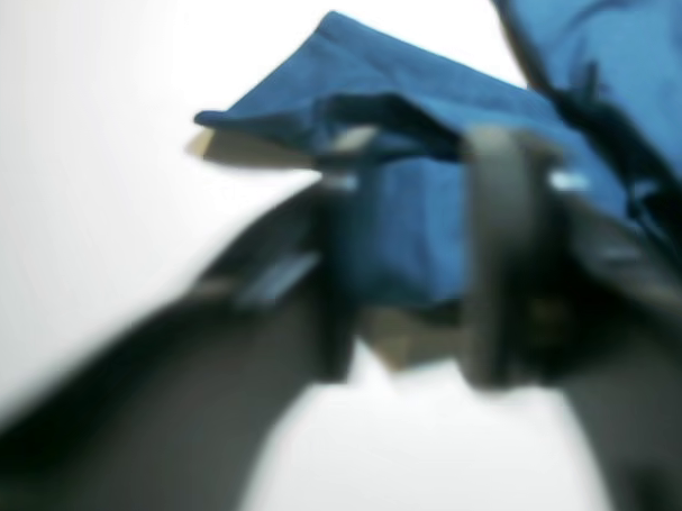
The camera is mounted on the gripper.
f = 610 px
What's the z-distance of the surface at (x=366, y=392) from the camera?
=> It's roughly 247 mm from the lens.
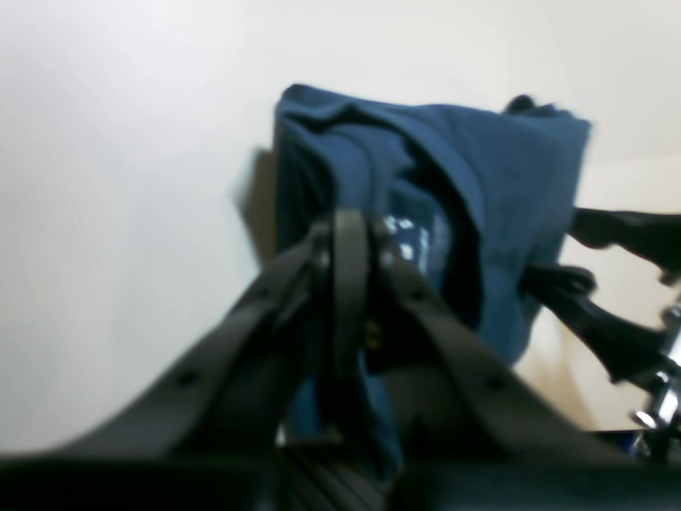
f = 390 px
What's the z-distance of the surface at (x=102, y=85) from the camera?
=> It's roughly 155 mm from the lens.
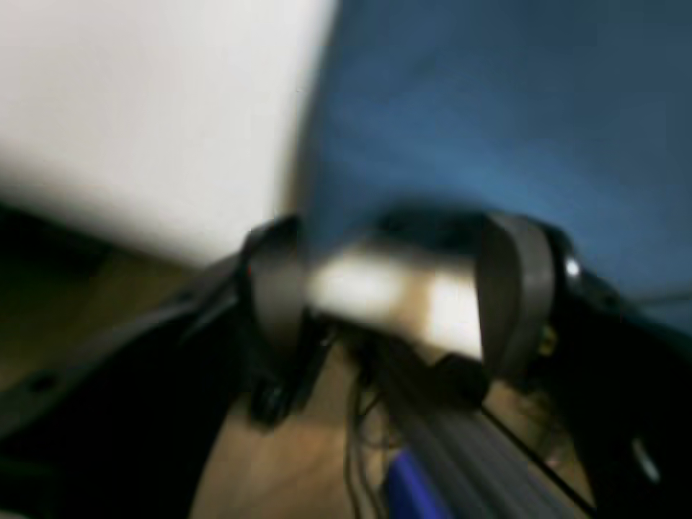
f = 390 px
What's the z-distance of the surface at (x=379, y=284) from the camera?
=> It's roughly 140 mm from the lens.
